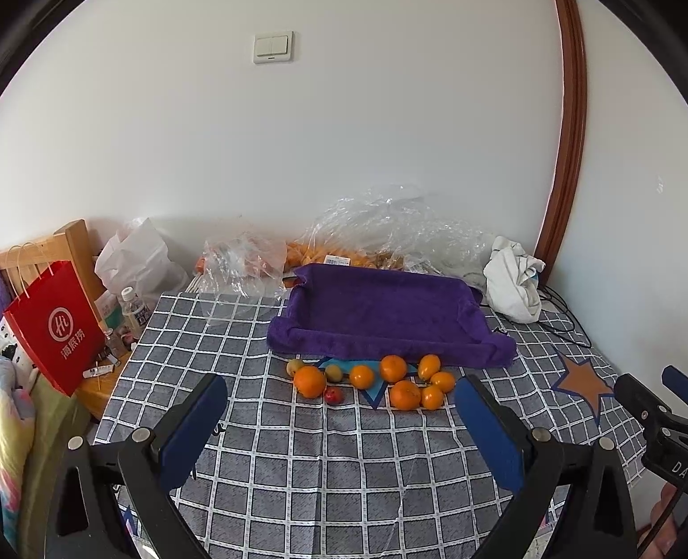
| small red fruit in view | yes |
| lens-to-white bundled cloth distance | 0.50 metres |
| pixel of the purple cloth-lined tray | (382, 312) |
